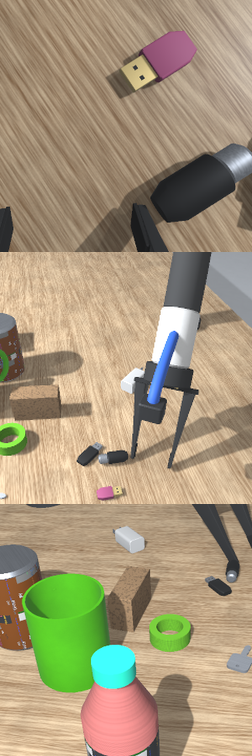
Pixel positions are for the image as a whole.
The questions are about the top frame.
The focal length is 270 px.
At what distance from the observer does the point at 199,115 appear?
0.130 m

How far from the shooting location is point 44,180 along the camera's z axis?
0.114 meters

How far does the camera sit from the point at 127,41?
128mm

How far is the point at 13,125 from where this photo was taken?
0.114 m

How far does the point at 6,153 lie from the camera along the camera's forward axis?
0.112 m

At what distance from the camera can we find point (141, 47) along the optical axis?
0.423 ft

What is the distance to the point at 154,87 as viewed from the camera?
0.128 metres

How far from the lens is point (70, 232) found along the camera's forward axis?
114 mm
